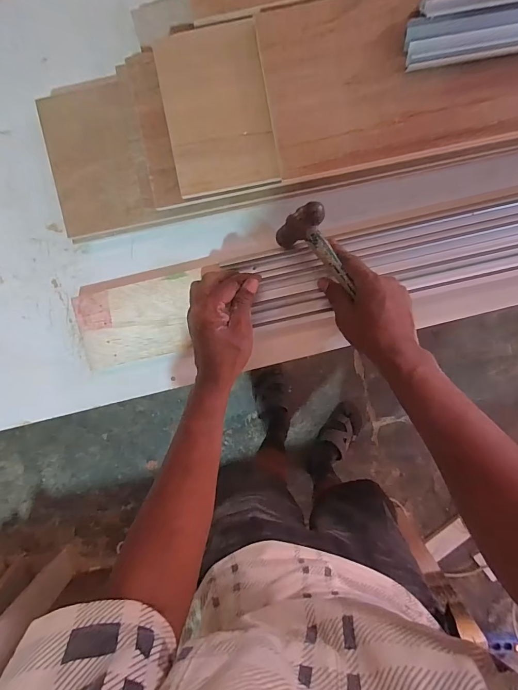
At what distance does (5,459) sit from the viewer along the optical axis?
1333 millimetres

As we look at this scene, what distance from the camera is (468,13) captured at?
1.177 ft

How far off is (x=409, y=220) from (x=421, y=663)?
1.585 ft

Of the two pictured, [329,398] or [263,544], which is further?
[329,398]

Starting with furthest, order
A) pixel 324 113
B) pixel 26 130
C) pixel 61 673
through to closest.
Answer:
pixel 26 130 → pixel 324 113 → pixel 61 673

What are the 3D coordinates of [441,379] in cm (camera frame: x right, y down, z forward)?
(18.1, 3.4, 35.1)

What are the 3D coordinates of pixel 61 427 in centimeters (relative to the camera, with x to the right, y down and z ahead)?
(-74.2, 30.8, 133.0)

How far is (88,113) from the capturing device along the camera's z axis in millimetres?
434

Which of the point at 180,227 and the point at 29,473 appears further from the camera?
the point at 29,473

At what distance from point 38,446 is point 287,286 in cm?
132.5

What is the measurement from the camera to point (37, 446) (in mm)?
1348

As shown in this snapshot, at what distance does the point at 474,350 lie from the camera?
1.25 m

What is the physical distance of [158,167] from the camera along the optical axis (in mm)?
419

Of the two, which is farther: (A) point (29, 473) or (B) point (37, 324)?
(A) point (29, 473)

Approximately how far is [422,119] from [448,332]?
3.325 feet

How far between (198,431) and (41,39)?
0.54m

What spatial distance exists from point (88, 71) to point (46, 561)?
1.56m

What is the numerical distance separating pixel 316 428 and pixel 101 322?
97.3 centimetres

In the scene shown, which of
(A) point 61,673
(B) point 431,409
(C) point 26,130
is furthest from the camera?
(C) point 26,130

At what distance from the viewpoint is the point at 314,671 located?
264mm

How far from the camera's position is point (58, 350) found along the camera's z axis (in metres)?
0.50

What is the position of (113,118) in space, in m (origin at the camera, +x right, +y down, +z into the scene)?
(-0.178, -0.278, 0.434)

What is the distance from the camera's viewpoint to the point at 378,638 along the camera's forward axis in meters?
0.28
